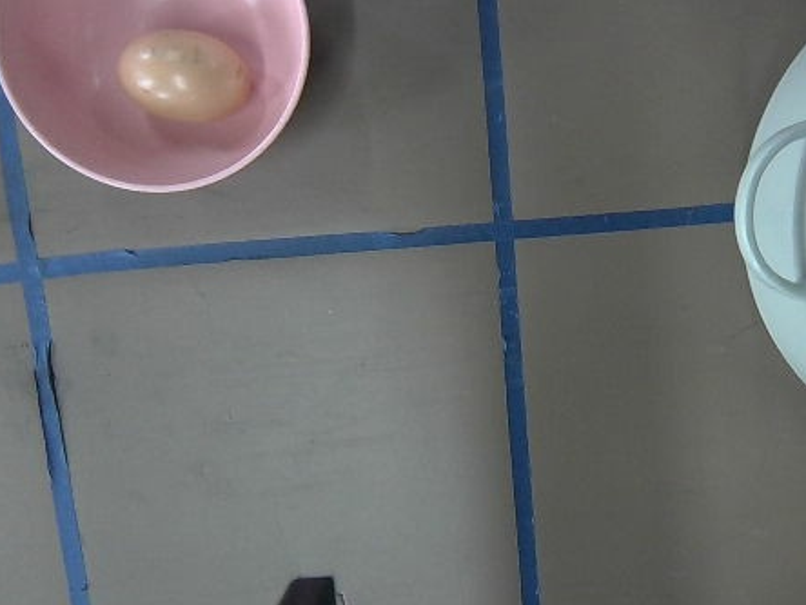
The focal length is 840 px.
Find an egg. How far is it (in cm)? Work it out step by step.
Pixel: (182, 73)
Endpoints: (173, 121), (195, 33)
Size in pixels = √((195 - 173)² + (121 - 33)²) = 91 px
Real size ≈ 4.3 cm
Distance from the camera = focal length · real size / size in pixels = 840 · 4.3 / 91 = 39.7 cm
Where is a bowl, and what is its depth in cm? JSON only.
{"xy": [46, 128], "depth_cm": 36.4}
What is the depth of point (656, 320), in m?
0.448
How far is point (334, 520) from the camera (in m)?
0.450
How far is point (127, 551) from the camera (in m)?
0.443
